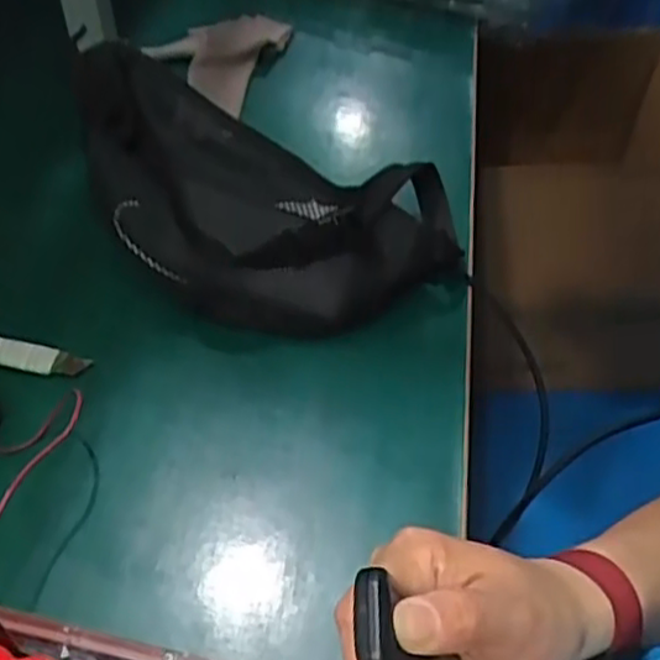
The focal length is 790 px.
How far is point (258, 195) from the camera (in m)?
0.54
